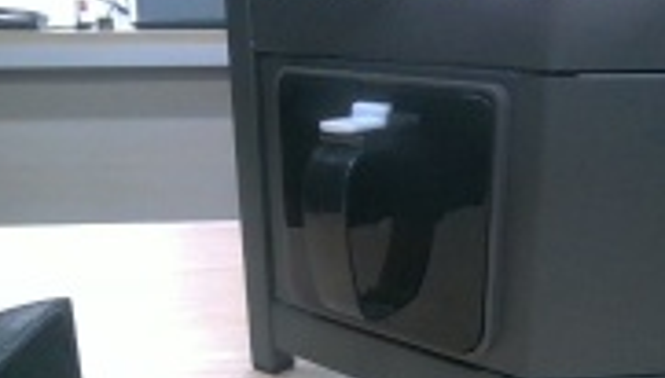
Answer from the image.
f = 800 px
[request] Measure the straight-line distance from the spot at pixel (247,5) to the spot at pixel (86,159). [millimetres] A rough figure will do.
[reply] 1365 millimetres.
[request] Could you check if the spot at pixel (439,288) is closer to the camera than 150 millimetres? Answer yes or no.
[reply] No.
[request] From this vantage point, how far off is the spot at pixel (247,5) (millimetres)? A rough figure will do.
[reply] 319 millimetres.
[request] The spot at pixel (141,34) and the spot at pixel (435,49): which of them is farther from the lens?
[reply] The spot at pixel (141,34).
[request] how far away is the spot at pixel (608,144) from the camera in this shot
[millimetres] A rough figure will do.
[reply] 245 millimetres.
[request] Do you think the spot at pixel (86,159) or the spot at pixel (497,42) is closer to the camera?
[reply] The spot at pixel (497,42).
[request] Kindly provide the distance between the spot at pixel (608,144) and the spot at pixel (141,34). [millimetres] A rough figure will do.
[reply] 1414 millimetres.
